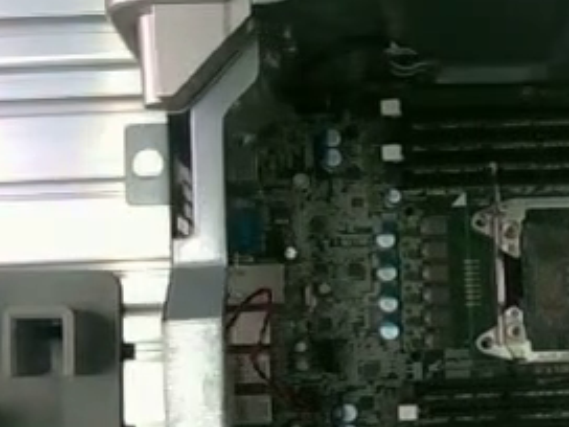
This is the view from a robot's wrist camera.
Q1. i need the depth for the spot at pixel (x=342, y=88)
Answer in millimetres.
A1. 392 mm

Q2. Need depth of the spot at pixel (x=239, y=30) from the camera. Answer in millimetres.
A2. 247 mm

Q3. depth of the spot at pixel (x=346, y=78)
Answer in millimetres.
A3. 380 mm

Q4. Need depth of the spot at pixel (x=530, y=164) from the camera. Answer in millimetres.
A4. 383 mm

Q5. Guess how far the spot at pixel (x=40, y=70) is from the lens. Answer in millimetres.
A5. 420 mm

